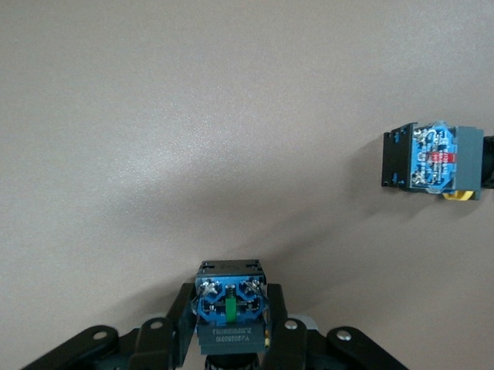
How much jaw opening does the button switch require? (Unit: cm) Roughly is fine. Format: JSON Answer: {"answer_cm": 4}
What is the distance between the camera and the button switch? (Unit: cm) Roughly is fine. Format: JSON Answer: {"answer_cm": 14}
